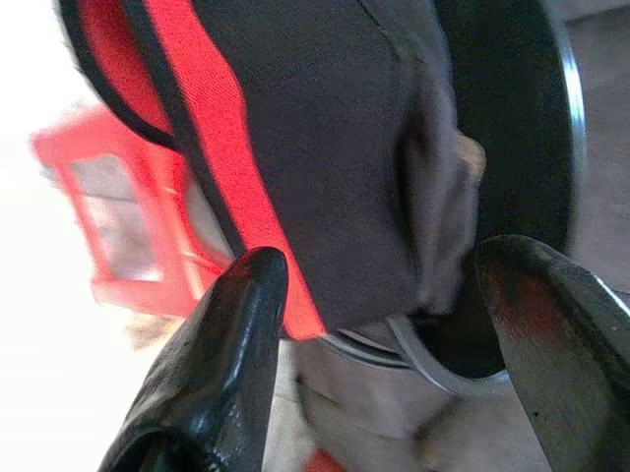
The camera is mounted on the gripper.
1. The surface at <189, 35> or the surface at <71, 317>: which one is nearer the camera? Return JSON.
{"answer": "surface at <189, 35>"}
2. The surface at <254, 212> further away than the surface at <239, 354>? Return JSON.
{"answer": true}
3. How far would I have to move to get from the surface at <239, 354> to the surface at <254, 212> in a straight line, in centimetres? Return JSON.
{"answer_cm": 10.6}
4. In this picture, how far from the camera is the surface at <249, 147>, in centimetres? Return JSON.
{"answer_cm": 15.6}
